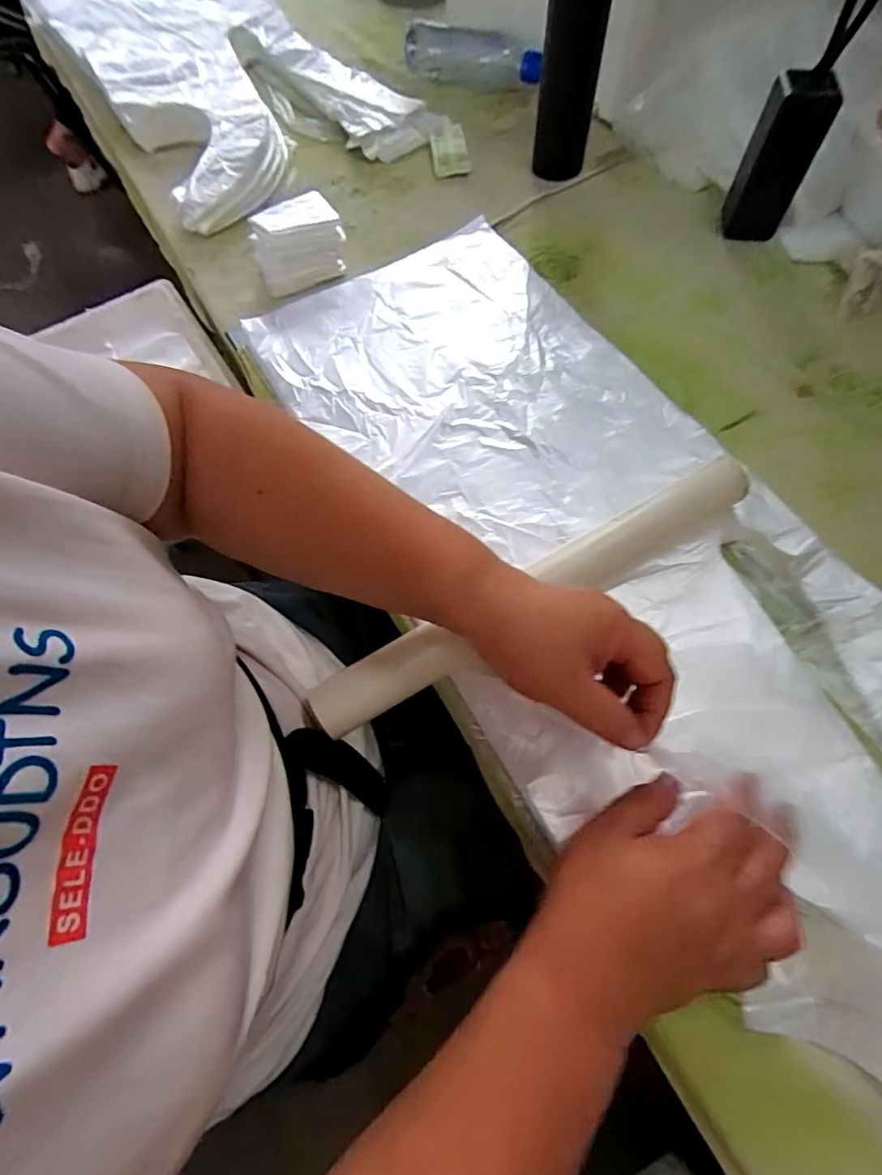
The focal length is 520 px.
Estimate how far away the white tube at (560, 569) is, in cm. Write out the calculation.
Edges: (312, 723), (746, 478)
Physical span ≈ 36.7 cm
Span in pixels = √((746 − 312)² + (723 − 478)²) = 498 px
Distance = focal length × physical span / span in pixels = 520 × 36.7 / 498 = 38.3 cm
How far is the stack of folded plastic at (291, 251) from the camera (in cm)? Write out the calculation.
Edges: (254, 260), (342, 228)
Physical span ≈ 10.4 cm
Span in pixels = √((342 − 254)² + (260 − 228)²) = 94 px
Distance = focal length × physical span / span in pixels = 520 × 10.4 / 94 = 57.5 cm
